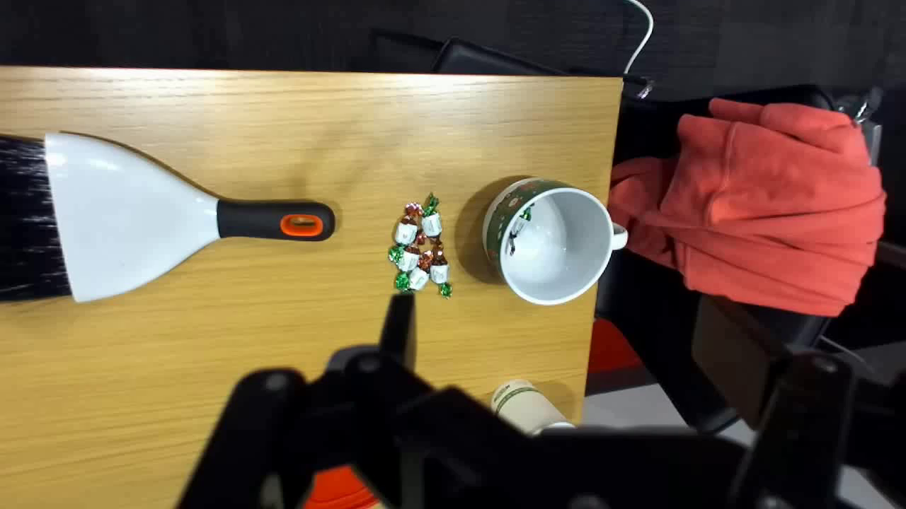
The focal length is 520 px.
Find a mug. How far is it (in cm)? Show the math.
Position in the image: (552, 235)
Edges: (502, 192), (593, 283)
Size in pixels = √((593 − 502)² + (283 − 192)²) = 129 px
True size ≈ 13.4 cm
Depth = focal length × true size / size in pixels = 520 × 13.4 / 129 = 54.0 cm
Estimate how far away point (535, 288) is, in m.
0.54
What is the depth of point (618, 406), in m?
1.56
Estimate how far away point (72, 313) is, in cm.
48.0
